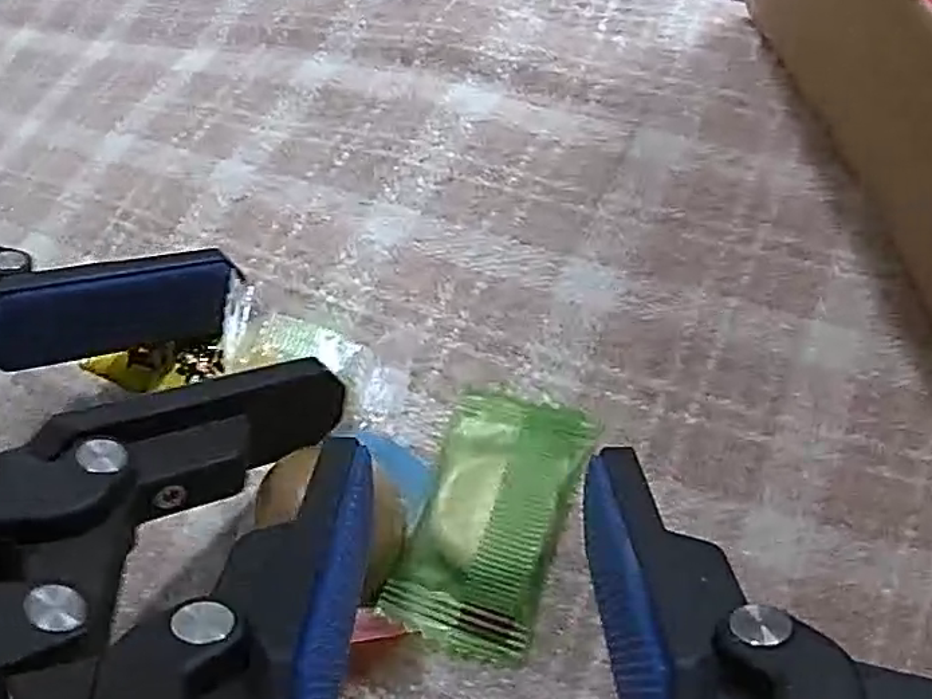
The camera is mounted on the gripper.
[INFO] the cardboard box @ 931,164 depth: 4.5 in
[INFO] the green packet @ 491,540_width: 0.9 in
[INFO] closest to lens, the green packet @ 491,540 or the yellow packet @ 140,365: the green packet
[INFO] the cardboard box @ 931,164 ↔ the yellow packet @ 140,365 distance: 6.0 in
